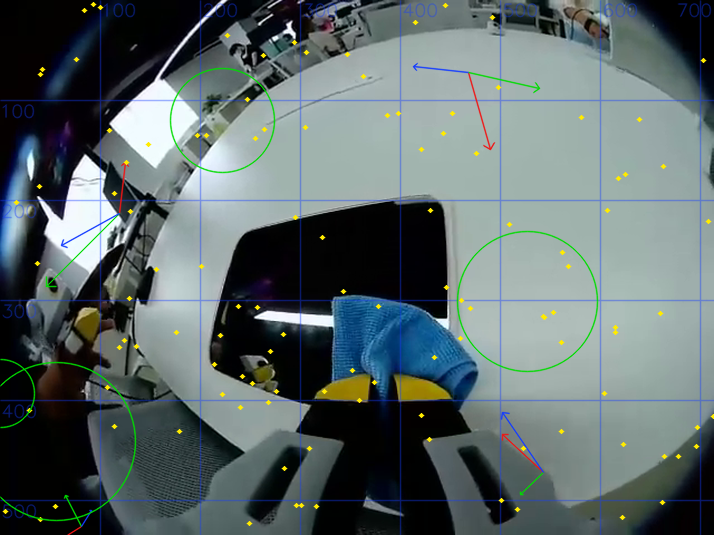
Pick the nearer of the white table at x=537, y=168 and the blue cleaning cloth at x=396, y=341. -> The blue cleaning cloth
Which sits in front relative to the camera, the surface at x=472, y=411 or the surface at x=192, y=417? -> The surface at x=472, y=411
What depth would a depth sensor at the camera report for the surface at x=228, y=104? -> 2531 mm
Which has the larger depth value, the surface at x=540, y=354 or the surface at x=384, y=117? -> The surface at x=384, y=117
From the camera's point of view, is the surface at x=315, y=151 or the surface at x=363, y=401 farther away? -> The surface at x=315, y=151
